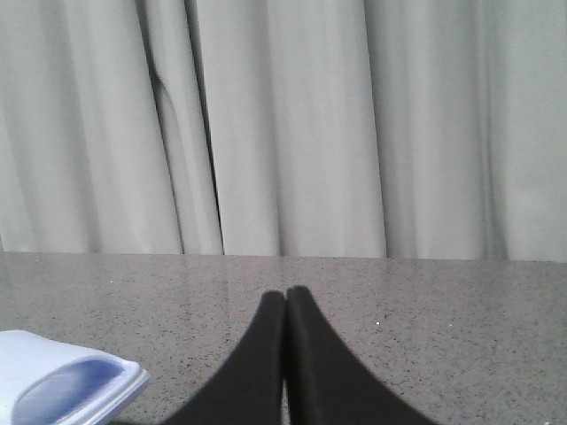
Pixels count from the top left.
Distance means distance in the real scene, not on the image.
If I drew a straight line from pixel (79, 173) to pixel (92, 53), how long would it be? Answer in a sentence.
Answer: It comes to 0.206 metres.
Give the depth of pixel (41, 110) relative to the camera. Answer in a sentence.
Answer: Its depth is about 0.733 metres.
Depth estimate for pixel (73, 100), please. Answer in a sentence.
Answer: Pixel (73, 100) sits about 0.753 metres away.
What is the distance between the camera and pixel (92, 53)? Tell me briefly.
Answer: Somewhere near 0.704 metres.
How far apart, point to point, are pixel (149, 339) and pixel (41, 110)? Tell me briefly.
Answer: Around 0.485 metres.
For this image, determine the depth of pixel (296, 108). Answer in a sentence.
Answer: The camera is 0.668 metres from pixel (296, 108).
I want to know how far pixel (149, 339) is from the camera. Tell me briefly.
Answer: Roughly 0.461 metres.
